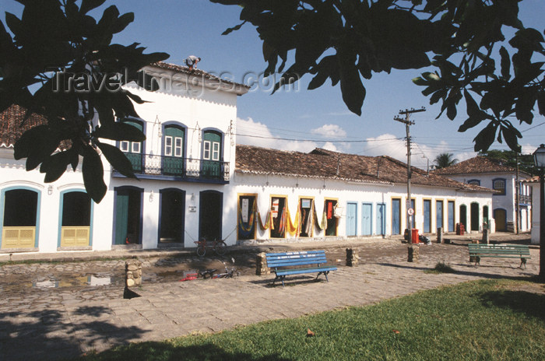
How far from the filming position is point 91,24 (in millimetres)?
1706

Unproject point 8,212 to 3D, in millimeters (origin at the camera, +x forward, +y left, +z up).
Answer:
(15000, 10574, -1261)

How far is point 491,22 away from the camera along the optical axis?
65.7 inches

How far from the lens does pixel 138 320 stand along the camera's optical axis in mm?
5543

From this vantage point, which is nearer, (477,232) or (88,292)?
(88,292)

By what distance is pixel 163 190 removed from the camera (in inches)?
634

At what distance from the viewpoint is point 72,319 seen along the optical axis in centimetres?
562

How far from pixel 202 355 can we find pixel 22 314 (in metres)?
3.74

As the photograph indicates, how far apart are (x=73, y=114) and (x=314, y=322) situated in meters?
4.55

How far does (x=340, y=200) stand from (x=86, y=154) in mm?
20565

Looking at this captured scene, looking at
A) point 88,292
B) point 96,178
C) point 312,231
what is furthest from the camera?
point 312,231

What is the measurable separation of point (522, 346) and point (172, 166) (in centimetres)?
1401

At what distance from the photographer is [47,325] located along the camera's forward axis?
208 inches

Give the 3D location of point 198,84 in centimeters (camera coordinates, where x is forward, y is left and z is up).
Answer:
(1683, 334, 432)

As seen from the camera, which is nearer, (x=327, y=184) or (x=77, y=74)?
(x=77, y=74)

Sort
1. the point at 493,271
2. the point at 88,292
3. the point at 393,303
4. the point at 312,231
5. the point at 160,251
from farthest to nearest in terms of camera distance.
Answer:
the point at 312,231 → the point at 160,251 → the point at 493,271 → the point at 88,292 → the point at 393,303

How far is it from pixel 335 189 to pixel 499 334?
16626 millimetres

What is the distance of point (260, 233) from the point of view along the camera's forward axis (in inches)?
725

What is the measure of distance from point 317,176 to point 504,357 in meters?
16.3

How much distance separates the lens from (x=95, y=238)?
14531mm

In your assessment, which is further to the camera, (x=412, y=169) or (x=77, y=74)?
(x=412, y=169)

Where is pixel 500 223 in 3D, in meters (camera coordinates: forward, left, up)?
(35.72, -21.69, -4.12)

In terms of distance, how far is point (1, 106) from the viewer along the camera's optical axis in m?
1.56
